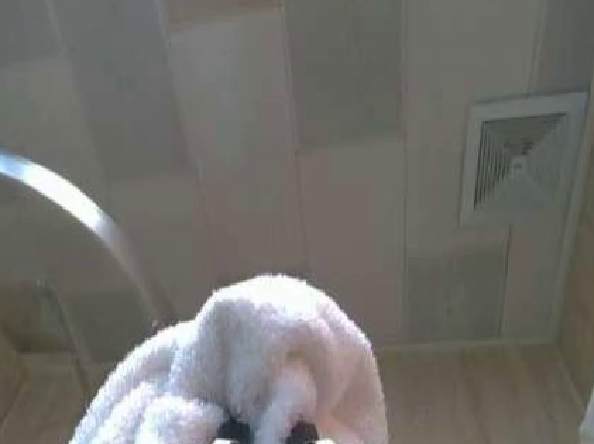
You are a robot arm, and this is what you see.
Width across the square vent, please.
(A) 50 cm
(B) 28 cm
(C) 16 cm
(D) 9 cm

B

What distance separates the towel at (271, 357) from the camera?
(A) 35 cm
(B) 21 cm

B

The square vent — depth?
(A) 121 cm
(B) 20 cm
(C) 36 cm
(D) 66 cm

A

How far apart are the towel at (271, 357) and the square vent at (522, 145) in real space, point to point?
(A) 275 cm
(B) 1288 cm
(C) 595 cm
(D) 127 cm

D

